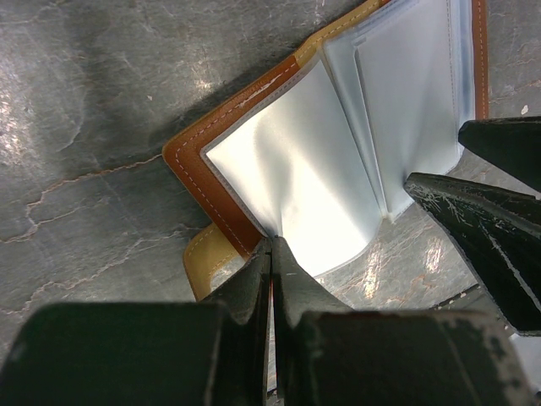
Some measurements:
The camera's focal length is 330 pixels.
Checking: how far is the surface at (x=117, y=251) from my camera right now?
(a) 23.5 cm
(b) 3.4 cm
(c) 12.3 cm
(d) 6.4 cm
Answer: (c)
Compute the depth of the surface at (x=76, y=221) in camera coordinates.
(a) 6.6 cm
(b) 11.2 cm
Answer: (b)
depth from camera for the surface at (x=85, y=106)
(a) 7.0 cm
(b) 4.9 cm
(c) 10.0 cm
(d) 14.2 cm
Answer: (c)
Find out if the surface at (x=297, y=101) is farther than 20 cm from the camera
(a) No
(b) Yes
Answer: (a)
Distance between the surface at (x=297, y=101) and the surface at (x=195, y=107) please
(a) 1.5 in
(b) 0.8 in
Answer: (a)
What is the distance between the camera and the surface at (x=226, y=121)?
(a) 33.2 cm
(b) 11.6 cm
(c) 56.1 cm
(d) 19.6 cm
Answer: (b)
